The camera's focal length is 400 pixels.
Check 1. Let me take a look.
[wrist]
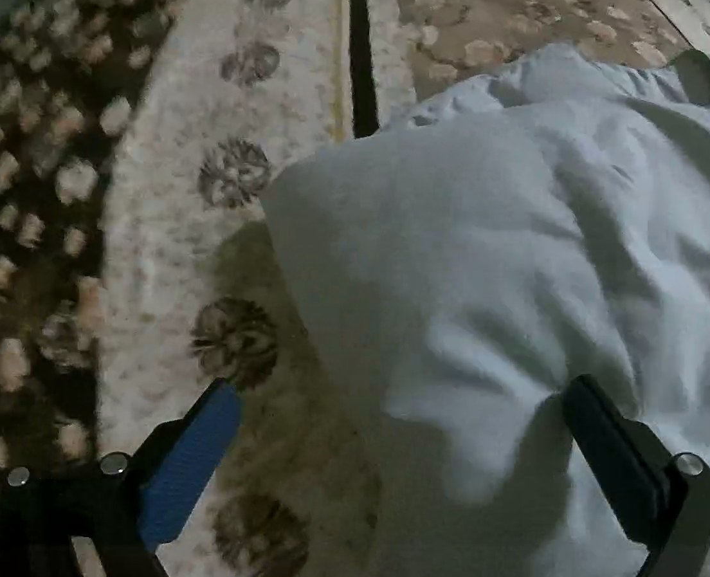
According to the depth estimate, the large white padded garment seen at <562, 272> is 110 millimeters from the camera.
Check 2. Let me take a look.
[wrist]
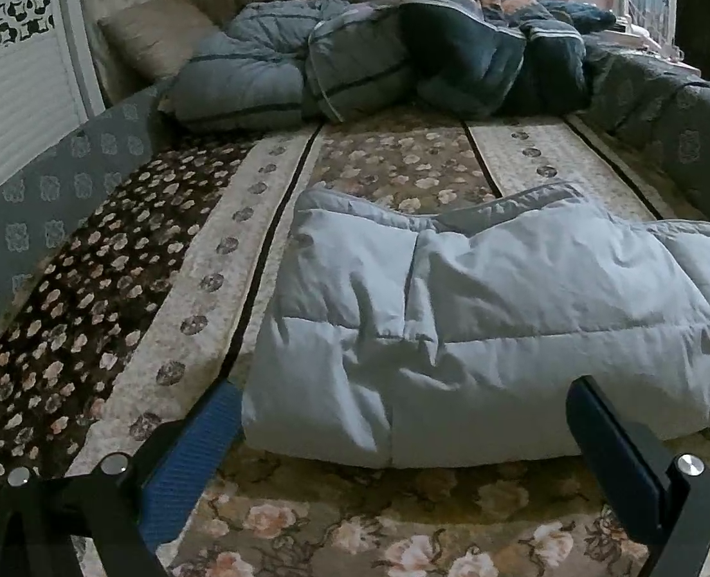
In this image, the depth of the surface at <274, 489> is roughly 303 millimeters.
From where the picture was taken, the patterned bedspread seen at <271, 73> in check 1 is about 252 millimeters away.
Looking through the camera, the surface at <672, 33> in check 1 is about 291 millimeters away.
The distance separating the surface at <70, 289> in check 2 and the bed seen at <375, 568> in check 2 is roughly 777 millimeters.
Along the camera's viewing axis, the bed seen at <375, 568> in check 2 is 241 millimeters out.
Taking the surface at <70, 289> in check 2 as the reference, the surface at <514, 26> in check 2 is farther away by 317 millimeters.
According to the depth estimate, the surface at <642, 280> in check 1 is 104 millimeters from the camera.
